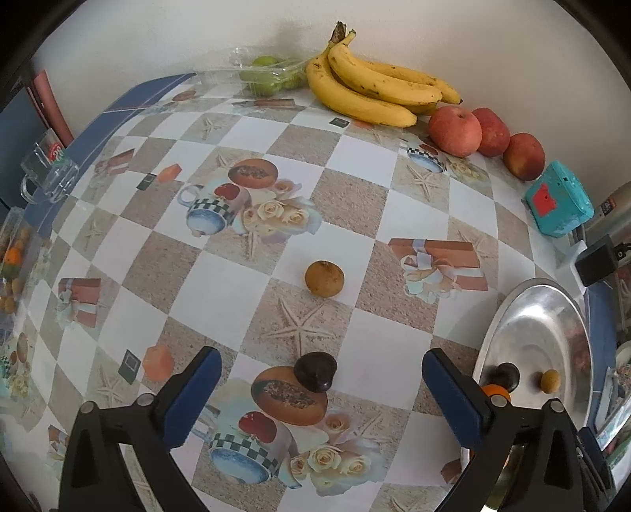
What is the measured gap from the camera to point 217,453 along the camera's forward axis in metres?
0.13

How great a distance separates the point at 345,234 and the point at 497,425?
17.3 cm

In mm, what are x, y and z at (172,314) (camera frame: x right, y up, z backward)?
(-116, -30, -165)

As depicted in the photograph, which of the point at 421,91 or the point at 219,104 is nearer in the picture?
the point at 421,91

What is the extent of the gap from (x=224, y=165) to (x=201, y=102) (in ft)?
0.61

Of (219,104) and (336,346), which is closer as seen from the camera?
(336,346)

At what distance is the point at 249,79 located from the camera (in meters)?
0.26

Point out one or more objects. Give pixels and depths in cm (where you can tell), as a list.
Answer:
- small brown longan [324,278]: 16.1 cm
- teal box [560,203]
- dark plum [316,371]: 14.2 cm
- glass mug [47,173]

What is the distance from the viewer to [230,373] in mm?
153

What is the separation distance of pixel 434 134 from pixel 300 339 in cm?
28.8

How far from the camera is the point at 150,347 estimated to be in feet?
0.50

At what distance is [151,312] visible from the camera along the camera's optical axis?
0.536ft

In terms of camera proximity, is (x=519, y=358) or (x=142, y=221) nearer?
(x=519, y=358)

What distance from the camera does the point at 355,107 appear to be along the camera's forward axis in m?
0.25

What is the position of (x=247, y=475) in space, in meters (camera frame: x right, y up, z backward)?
(-0.052, -0.142, -0.124)

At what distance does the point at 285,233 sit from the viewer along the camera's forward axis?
0.20 m

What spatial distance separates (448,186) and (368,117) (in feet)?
0.43

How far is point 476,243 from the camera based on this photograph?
0.672 feet
